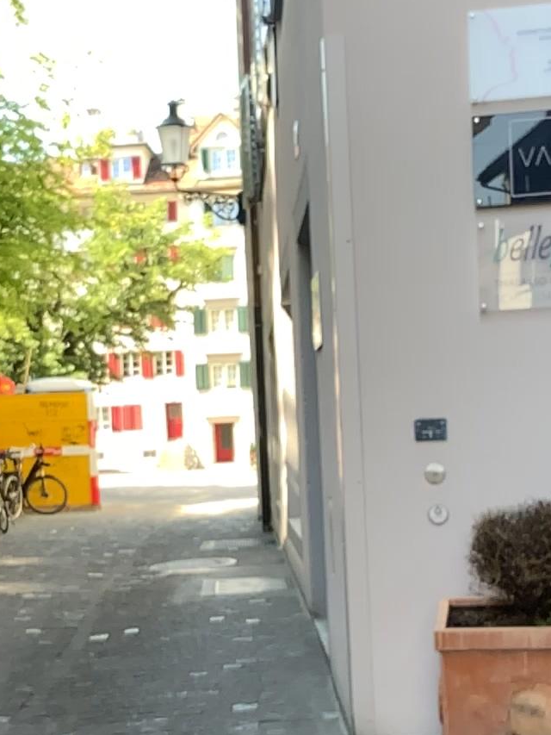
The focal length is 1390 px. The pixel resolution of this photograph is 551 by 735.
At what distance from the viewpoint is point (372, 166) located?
4.79 meters

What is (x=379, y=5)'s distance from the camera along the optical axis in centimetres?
482

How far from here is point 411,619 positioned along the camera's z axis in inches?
184

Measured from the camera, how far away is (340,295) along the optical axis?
4793mm

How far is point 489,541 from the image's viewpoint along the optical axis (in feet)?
13.5

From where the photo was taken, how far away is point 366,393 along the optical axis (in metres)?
4.76
